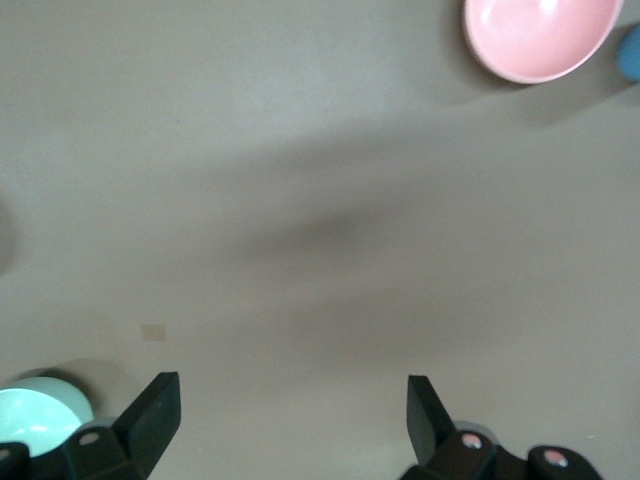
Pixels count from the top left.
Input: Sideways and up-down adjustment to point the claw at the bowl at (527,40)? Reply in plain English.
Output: Move the gripper 21.5 centimeters to the right and 23.2 centimeters up.
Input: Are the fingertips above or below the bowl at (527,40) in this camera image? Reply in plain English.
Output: In the camera image, the fingertips are below the bowl at (527,40).
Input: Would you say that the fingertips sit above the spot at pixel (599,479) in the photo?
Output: Yes.
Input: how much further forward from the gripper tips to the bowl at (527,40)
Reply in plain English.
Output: Around 24.1 centimeters forward.
